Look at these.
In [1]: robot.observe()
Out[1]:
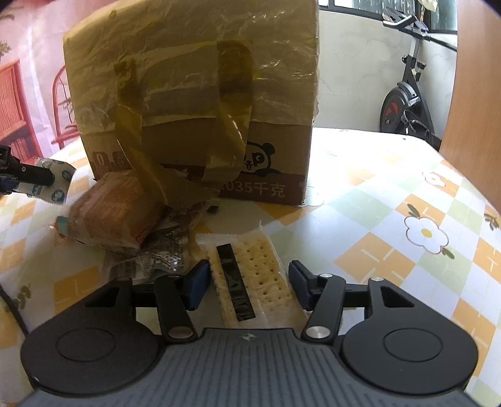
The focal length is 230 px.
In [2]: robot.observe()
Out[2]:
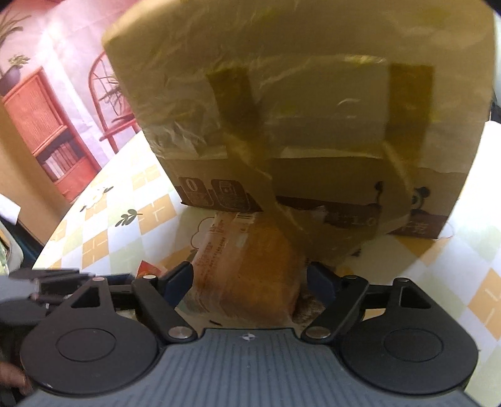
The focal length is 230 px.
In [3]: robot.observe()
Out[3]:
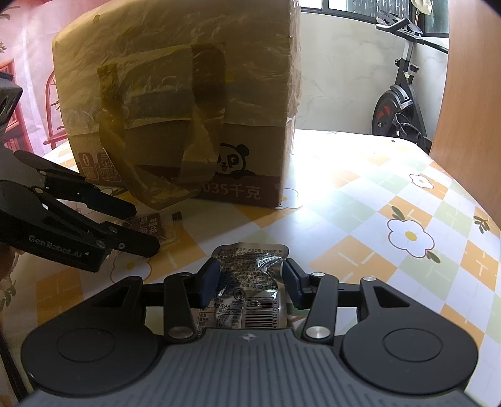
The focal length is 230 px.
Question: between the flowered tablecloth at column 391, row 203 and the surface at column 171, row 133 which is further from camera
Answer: The flowered tablecloth at column 391, row 203.

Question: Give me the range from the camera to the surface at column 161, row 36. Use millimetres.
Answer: 145 mm.

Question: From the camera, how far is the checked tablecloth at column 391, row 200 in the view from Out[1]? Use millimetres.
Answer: 239 mm.

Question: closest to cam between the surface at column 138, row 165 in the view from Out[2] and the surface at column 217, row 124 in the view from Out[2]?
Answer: The surface at column 217, row 124 in the view from Out[2].

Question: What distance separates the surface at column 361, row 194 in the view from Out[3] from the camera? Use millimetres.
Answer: 257 mm.

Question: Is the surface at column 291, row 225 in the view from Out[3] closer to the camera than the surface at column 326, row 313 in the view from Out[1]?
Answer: No.

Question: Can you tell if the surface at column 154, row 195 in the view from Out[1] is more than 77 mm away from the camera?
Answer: Yes.

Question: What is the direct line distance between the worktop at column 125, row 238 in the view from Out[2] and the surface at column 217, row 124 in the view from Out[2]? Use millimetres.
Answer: 210 mm.

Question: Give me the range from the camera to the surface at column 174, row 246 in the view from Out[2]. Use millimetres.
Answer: 253 mm.

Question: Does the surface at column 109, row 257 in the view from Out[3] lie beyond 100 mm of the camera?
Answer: Yes.

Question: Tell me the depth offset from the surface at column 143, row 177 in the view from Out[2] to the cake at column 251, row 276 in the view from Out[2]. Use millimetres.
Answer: -225 mm.

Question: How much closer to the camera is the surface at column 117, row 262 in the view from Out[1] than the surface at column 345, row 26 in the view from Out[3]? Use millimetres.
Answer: 925 mm.

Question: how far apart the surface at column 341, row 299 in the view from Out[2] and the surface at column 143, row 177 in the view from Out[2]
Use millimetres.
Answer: 385 mm.

